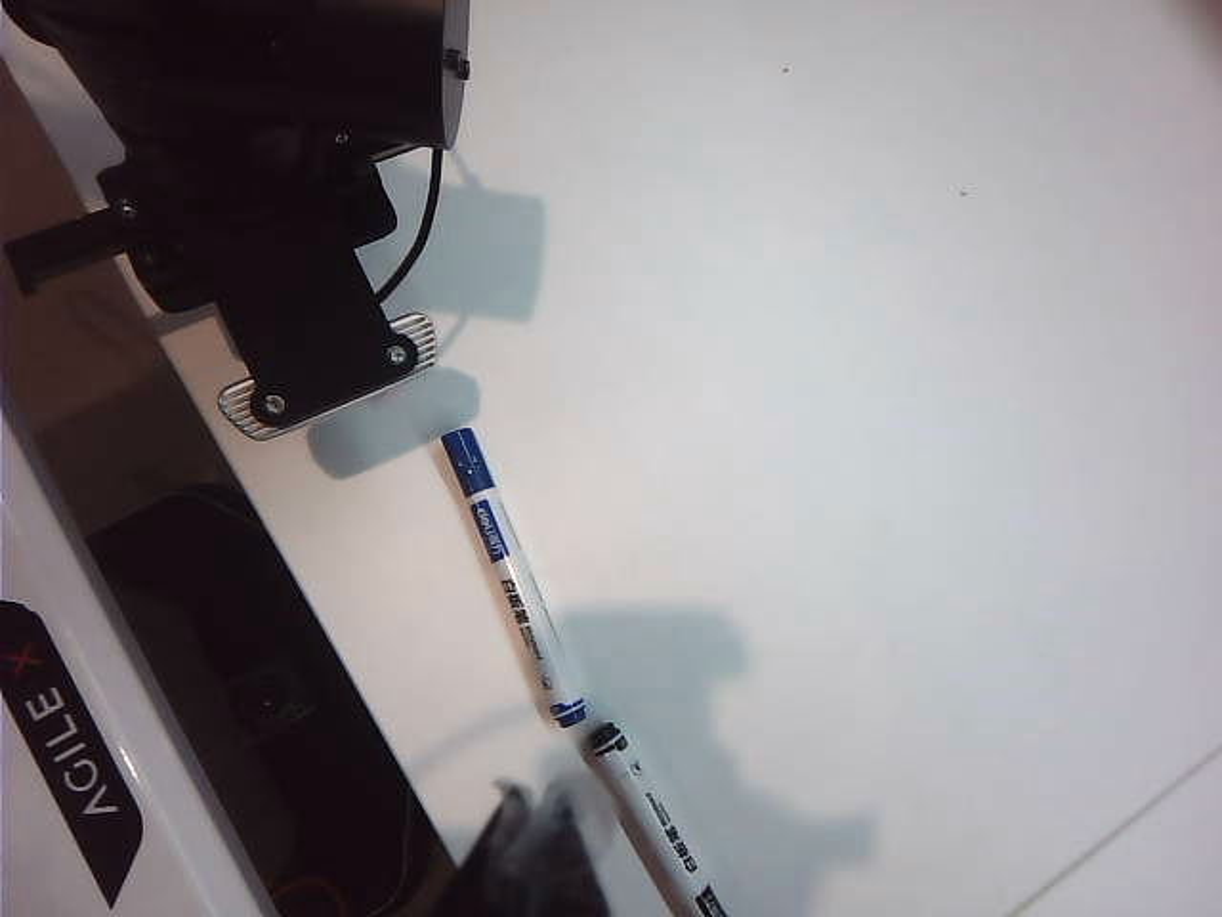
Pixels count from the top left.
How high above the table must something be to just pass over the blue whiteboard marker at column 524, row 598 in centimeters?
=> 1.5
